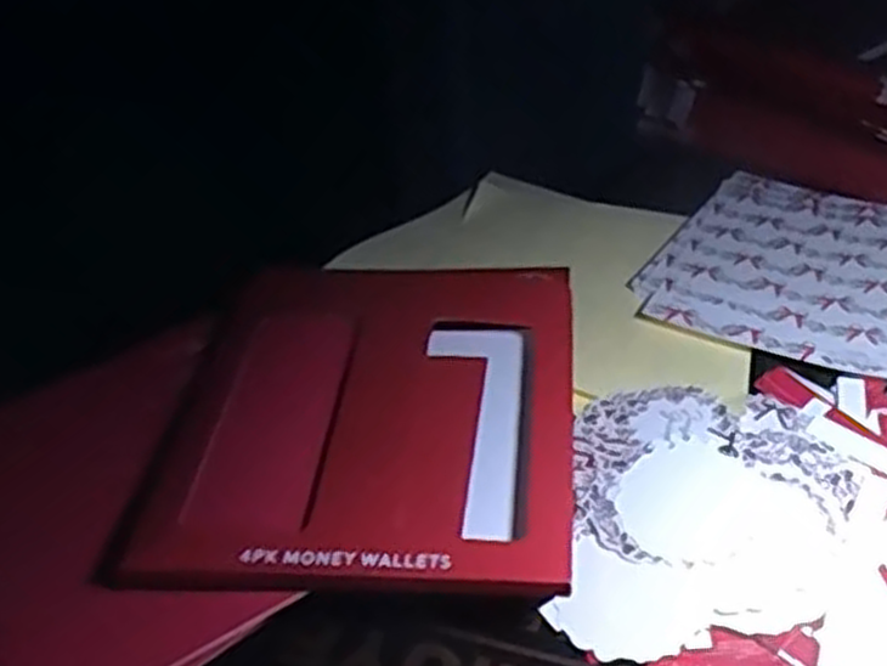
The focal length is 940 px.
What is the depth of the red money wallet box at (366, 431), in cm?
47.8
